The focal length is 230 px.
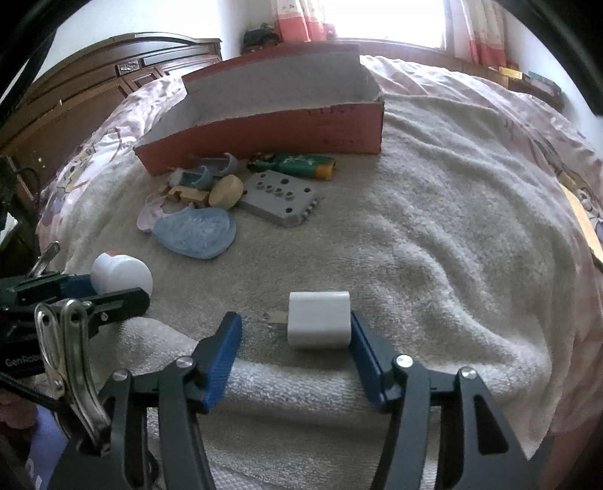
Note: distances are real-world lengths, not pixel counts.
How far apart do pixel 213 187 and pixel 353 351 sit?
0.162 m

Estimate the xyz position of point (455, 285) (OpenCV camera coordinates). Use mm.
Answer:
(99, 17, 113)

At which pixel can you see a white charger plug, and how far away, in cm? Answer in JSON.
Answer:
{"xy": [318, 320], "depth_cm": 9.9}

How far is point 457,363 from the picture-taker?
0.088 m

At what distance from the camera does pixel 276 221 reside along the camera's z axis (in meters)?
0.160

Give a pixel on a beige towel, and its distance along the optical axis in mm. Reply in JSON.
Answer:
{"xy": [433, 244], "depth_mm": 130}

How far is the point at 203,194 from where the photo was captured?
0.182 meters

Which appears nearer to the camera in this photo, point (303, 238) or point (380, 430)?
point (380, 430)

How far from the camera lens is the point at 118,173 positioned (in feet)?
0.894

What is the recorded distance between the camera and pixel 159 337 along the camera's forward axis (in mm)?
106

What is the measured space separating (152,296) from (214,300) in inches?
2.19

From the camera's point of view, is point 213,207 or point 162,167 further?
point 162,167

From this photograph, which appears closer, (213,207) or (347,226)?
(347,226)

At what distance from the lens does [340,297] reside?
10.3 cm

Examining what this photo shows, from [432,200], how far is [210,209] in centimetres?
17.2

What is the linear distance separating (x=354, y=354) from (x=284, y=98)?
1.132 feet

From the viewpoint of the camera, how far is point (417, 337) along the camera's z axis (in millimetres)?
104

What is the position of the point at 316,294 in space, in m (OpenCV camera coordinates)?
(0.012, 0.017, 0.106)

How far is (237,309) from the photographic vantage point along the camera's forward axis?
0.132 m
